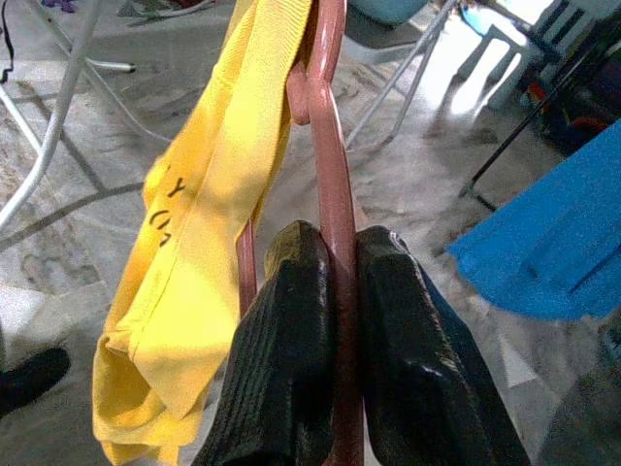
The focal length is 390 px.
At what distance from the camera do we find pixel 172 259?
0.594ft

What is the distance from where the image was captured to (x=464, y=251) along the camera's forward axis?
918mm

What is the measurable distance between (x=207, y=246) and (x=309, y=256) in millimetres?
107

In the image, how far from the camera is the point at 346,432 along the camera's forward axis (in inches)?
2.93

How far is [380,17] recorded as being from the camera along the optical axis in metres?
1.092

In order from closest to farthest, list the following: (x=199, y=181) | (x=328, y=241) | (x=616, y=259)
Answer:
(x=328, y=241)
(x=199, y=181)
(x=616, y=259)

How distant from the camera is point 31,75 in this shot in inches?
46.84

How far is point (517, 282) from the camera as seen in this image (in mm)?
931

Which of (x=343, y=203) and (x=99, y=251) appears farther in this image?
(x=99, y=251)

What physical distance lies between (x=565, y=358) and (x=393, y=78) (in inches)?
35.77

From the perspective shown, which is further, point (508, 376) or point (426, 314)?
point (508, 376)

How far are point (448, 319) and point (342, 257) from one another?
2.5 centimetres

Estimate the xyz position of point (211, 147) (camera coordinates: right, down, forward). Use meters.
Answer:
(-0.042, -0.035, 0.168)

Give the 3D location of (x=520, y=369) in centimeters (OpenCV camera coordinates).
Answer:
(53.8, 35.9, 100.3)

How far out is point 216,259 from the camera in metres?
0.169

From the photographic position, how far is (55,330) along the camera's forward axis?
798 mm

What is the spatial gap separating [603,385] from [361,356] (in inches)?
50.62

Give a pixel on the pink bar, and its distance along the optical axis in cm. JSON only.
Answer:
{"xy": [330, 175], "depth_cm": 9.1}
